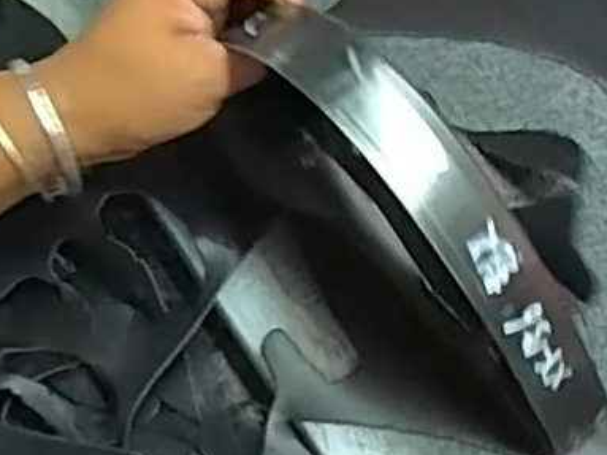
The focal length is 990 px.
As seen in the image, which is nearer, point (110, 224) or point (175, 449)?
point (175, 449)

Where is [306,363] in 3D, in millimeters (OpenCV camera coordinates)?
(1, 63, 452)

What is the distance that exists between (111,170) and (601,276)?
241 millimetres

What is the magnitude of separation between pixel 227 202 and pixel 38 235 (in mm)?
93

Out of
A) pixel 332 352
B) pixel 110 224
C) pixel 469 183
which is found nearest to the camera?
pixel 469 183

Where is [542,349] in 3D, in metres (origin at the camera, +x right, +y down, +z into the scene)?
(0.094, 0.048, 0.380)

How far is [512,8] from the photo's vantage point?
21.84 inches

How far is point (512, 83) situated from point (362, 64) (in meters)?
0.186

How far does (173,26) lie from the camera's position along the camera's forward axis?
1.353 feet

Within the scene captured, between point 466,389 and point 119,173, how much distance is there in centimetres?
19.6

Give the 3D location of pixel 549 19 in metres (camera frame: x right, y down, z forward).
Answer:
(0.137, -0.116, 0.543)

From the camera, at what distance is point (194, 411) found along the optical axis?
1.553 ft

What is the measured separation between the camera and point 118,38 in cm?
40.2

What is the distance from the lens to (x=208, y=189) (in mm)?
492

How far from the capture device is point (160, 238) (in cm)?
52.0

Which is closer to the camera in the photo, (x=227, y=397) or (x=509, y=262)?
(x=509, y=262)

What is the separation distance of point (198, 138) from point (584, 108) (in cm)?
20.1

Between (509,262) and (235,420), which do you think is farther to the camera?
(235,420)

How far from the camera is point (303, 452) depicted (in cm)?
43.7

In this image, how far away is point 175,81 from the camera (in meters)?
0.403

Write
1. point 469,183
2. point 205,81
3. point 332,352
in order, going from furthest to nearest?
point 332,352, point 205,81, point 469,183

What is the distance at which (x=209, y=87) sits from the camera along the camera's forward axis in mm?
407

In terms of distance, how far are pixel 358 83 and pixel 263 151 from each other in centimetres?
12.1
